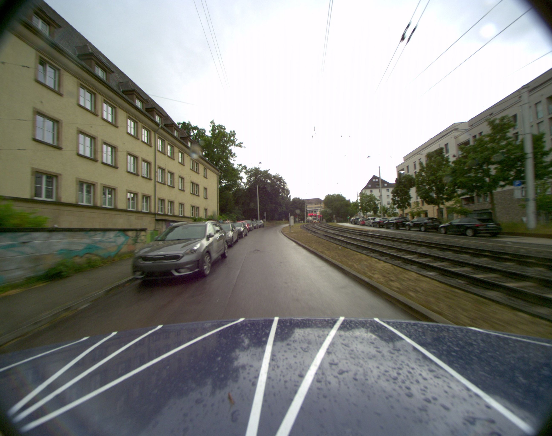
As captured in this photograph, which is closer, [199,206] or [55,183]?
[55,183]

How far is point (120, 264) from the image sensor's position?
7.34 metres

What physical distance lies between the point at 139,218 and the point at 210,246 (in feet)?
61.1

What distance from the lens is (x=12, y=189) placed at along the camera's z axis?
11111 millimetres

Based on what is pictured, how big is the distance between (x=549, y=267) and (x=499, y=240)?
28.0ft

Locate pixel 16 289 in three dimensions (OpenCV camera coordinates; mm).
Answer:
(-5808, 1543, 4317)

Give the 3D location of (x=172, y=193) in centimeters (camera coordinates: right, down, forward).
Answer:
(-1381, -348, 2567)

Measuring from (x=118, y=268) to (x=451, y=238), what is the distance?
19.5 m

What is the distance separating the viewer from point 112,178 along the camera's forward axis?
1721cm

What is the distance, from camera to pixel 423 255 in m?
7.93

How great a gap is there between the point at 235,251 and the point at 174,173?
2104cm

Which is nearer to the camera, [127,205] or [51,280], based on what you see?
[51,280]

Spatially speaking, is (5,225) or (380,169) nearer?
(5,225)

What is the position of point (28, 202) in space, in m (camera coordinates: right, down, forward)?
(-14.81, -1.02, 11.55)

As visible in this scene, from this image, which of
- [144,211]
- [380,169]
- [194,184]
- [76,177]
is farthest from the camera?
[380,169]

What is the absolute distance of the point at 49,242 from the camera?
16.4ft

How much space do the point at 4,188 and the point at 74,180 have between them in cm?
362

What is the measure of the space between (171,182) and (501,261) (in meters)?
29.7

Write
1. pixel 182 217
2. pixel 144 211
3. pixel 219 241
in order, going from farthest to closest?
pixel 182 217
pixel 144 211
pixel 219 241

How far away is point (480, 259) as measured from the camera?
690 centimetres

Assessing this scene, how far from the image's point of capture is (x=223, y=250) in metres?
7.73

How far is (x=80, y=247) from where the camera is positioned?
585cm

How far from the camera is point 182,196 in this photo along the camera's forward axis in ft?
91.3
